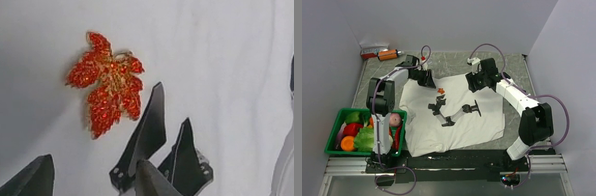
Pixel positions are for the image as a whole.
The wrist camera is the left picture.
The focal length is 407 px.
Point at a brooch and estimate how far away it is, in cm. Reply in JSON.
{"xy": [108, 93], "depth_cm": 19.3}
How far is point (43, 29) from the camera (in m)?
0.17
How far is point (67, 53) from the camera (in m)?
0.18
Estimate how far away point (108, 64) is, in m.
0.19
